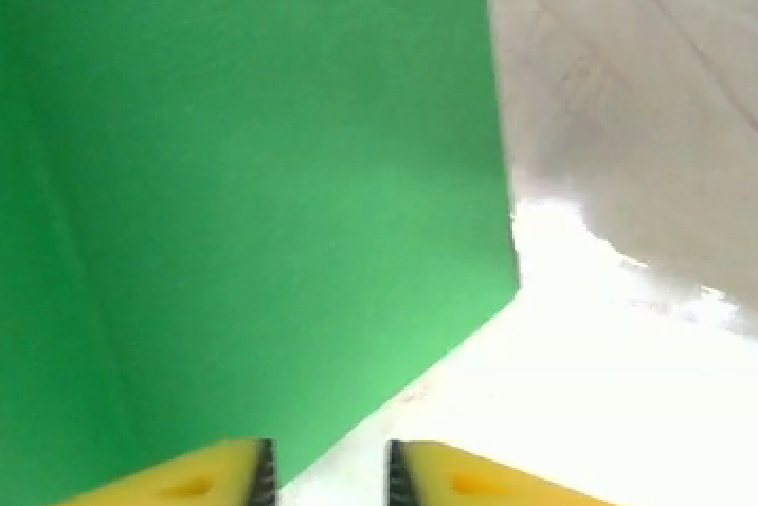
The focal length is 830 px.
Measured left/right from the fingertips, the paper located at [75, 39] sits 42mm left.
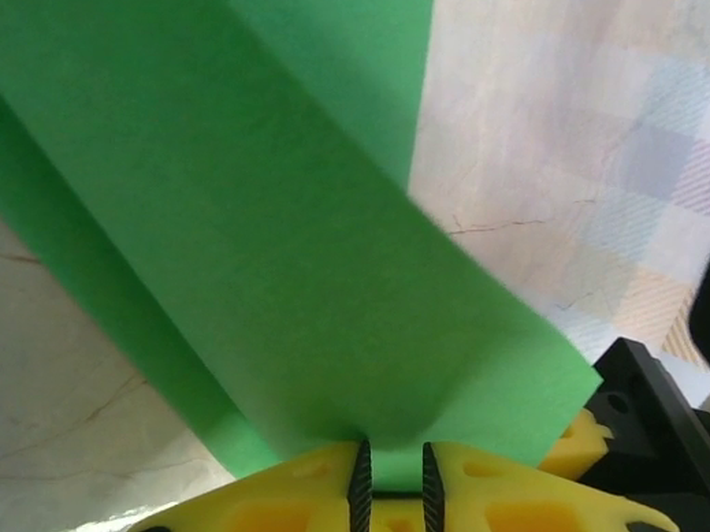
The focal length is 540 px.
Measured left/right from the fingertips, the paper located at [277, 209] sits 15mm left.
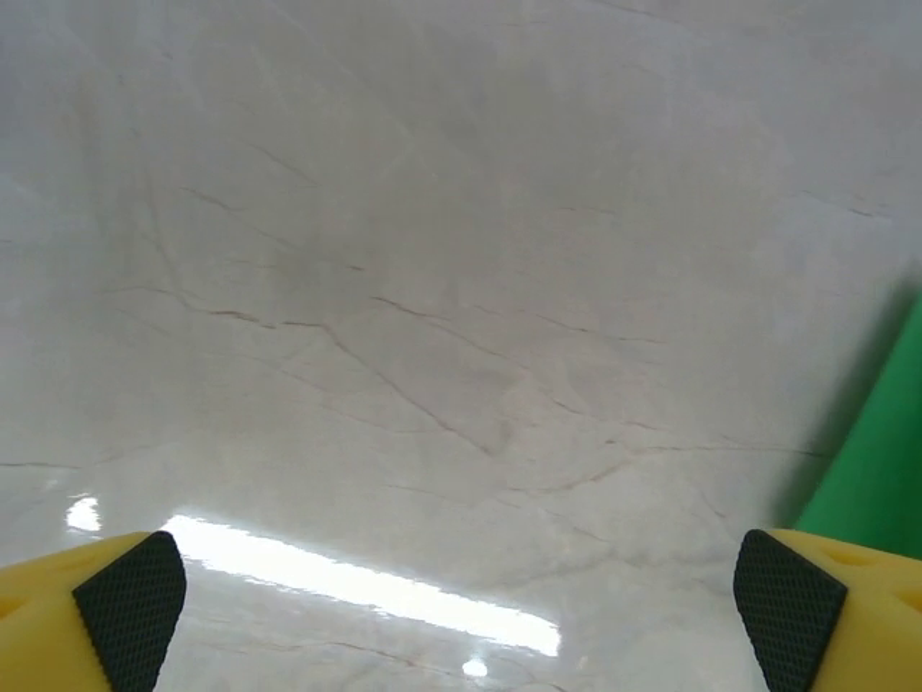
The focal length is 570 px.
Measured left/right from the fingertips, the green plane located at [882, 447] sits 142mm right.
